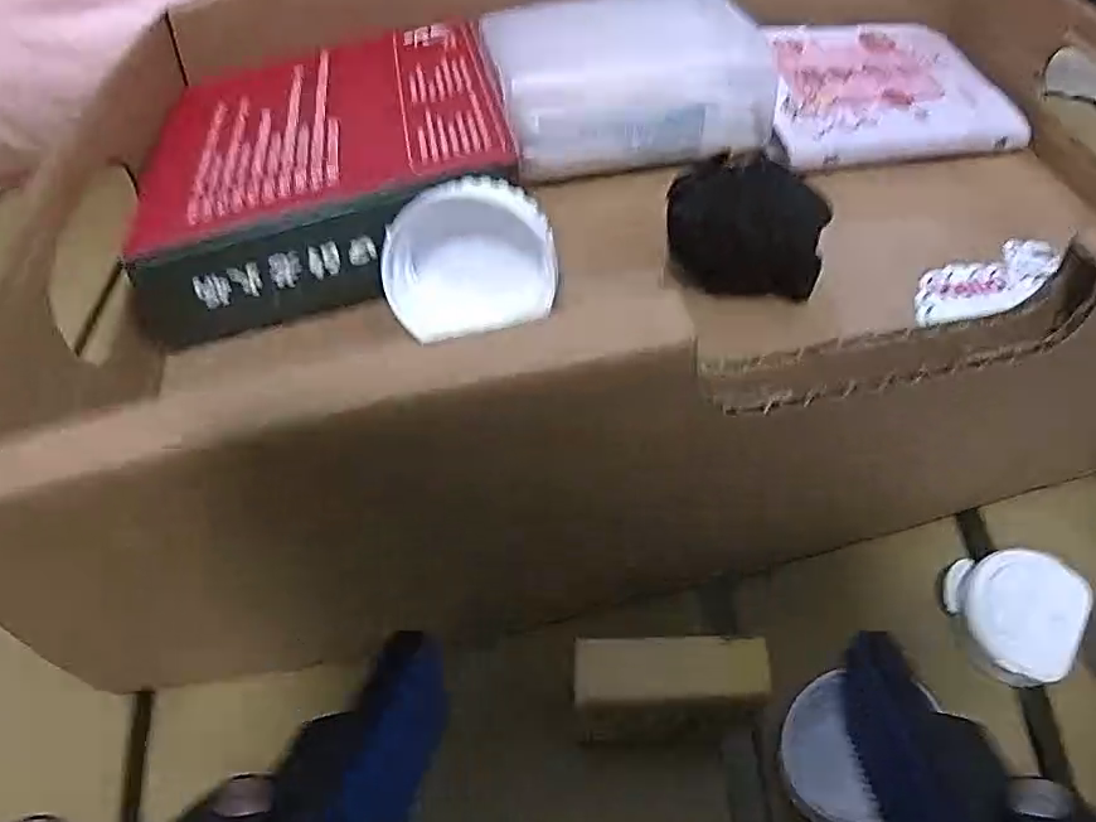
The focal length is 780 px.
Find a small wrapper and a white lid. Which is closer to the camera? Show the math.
Small wrapper: at (979, 279), depth ≈ 20.1 cm
White lid: at (468, 261), depth ≈ 16.7 cm
Comparison: 16.7 < 20.1
Closer to the camera: white lid
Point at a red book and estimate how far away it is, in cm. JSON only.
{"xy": [318, 127], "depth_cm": 18.6}
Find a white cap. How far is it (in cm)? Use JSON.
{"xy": [815, 757], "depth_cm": 11.8}
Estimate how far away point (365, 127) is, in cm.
18.4
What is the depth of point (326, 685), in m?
0.132
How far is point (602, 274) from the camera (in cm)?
20.0
